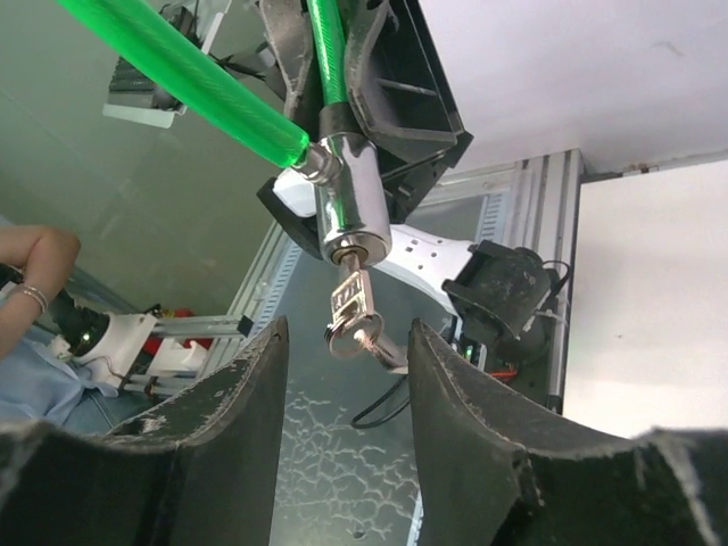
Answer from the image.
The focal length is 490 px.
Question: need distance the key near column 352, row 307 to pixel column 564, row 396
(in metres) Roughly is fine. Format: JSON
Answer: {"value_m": 0.43}

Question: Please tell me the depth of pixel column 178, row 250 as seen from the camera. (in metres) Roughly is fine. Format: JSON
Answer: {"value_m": 1.71}

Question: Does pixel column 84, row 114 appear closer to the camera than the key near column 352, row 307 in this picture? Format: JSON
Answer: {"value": false}

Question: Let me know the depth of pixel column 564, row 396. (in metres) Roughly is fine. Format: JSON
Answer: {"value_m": 0.50}

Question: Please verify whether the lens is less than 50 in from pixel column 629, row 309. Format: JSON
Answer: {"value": true}

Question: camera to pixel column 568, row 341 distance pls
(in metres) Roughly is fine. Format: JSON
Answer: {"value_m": 0.53}

